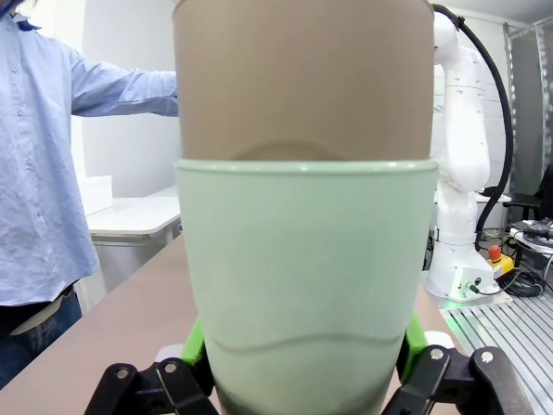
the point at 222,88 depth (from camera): 70mm.
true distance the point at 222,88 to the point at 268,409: 90mm.
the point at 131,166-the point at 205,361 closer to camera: The point at 205,361.
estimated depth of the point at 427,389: 77mm.
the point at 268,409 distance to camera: 89mm.
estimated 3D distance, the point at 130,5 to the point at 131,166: 1273mm.
